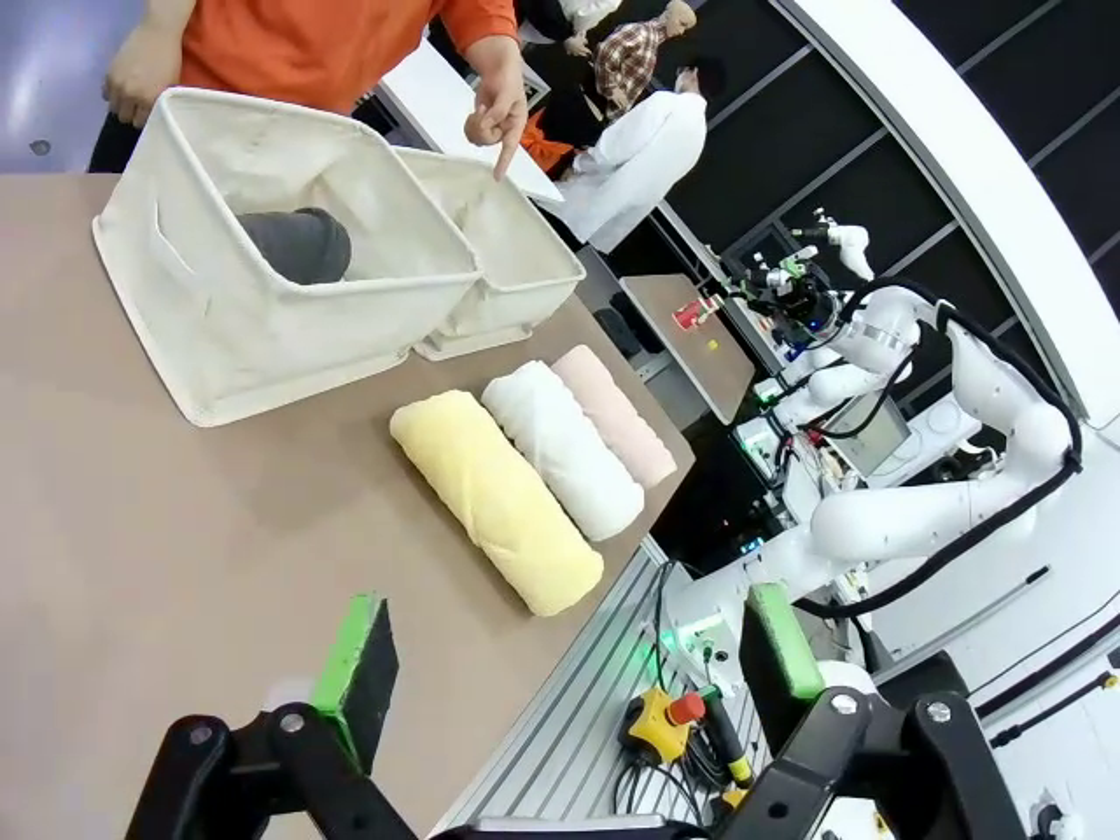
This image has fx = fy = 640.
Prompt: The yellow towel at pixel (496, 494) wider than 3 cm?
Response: yes

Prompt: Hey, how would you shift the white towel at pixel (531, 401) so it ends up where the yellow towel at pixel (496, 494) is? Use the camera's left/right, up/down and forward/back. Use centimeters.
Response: 2.4 cm to the left, then 8.4 cm down, then 13.8 cm back

